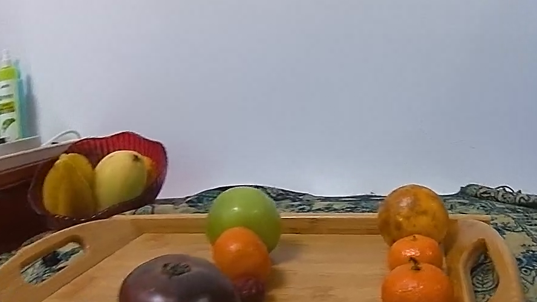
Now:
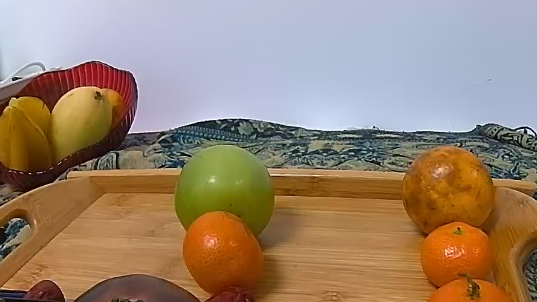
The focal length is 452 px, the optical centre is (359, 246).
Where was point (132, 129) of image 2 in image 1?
[162, 194]
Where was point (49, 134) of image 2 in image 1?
[92, 187]
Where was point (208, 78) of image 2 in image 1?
[227, 152]
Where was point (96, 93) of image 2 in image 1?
[134, 156]
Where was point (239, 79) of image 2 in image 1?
[255, 153]
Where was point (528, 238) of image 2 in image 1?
[472, 247]
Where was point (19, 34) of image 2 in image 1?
[57, 104]
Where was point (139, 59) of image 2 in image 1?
[167, 133]
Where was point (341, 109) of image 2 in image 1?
[344, 179]
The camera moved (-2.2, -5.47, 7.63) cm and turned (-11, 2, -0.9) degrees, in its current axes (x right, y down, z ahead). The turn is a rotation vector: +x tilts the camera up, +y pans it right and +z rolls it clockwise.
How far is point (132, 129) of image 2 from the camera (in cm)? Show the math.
In image 1: (162, 194)
Lens distortion: too large to triangulate
Estimated depth ≈ 67.2 cm
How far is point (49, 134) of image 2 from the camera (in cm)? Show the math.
In image 1: (92, 187)
Lens distortion: too large to triangulate
Estimated depth ≈ 40.4 cm
